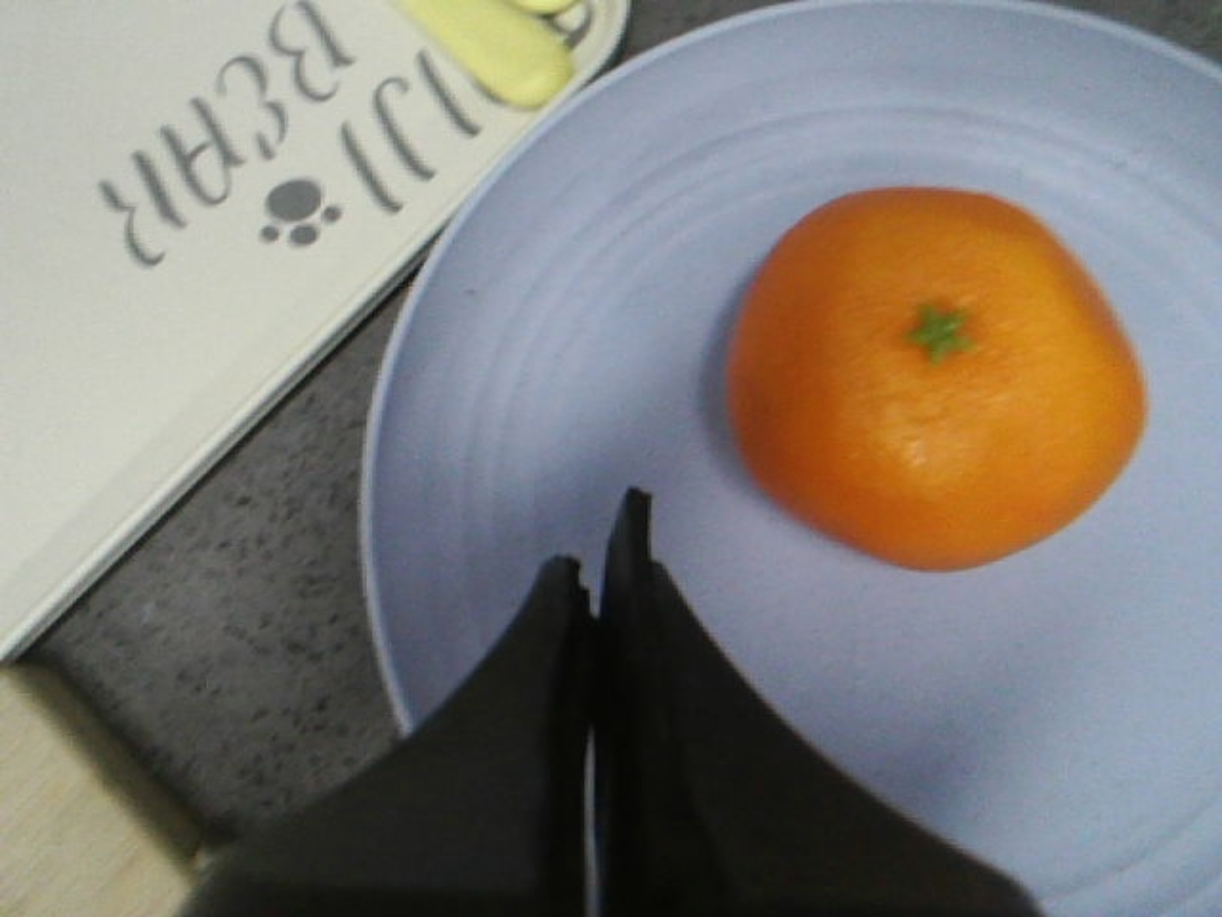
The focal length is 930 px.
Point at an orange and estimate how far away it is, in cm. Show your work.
Location: (936, 390)
Opposite edges: (782, 236), (1069, 523)
Apparent span = √((1069 − 782)² + (523 − 236)²) = 406 px
Real span ≈ 7.1 cm
Distance = focal length × real span ÷ apparent span = 930 × 7.1 ÷ 406 = 16.3 cm
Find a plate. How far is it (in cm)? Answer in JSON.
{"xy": [1028, 698], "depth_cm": 19.6}
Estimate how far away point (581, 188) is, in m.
0.214
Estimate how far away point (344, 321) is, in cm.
21.9
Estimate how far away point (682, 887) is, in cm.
6.4
